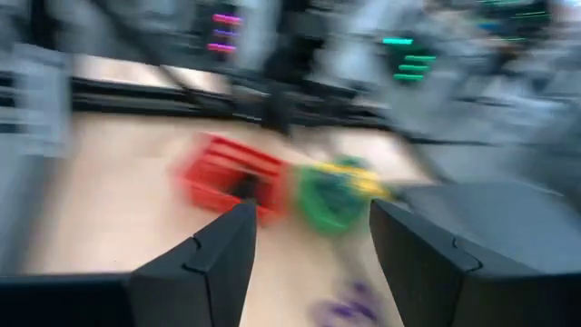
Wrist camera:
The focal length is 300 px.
- Is the red basket at (x=231, y=177) situated farther than 8 inches from the tips of the gripper's fingers, straight-line?
- yes
- To get to the red basket at (x=231, y=177) in this view, which way must the green basket at (x=336, y=196) slide, left or right?
- left
